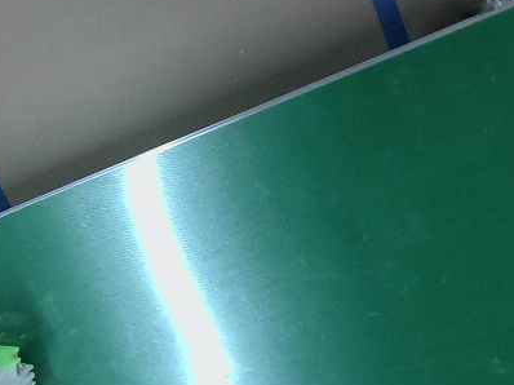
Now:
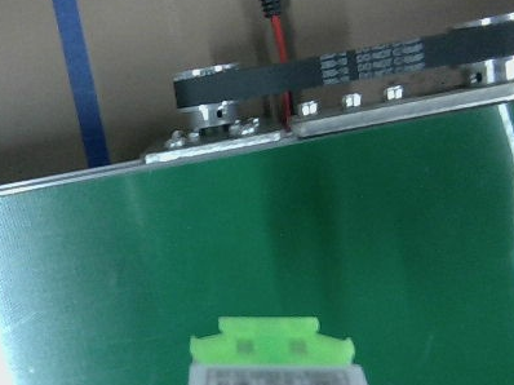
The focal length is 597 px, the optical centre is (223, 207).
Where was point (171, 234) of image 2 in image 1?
out of view
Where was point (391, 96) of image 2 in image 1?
out of view
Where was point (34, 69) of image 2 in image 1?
out of view
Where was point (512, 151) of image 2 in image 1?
out of view
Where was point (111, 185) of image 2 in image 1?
[459, 39]
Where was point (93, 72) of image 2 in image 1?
out of view
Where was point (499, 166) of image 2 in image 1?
out of view
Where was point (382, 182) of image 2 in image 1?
out of view
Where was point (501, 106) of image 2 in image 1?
out of view
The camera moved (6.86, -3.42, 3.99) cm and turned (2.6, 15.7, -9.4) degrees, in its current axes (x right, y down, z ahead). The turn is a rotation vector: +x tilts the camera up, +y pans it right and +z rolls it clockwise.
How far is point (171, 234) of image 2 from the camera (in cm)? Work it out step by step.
In image 1: out of view, so can't triangulate
Estimated depth ~ 20.1 cm
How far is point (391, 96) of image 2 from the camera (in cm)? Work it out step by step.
In image 1: out of view, so can't triangulate
Estimated depth ~ 19.3 cm
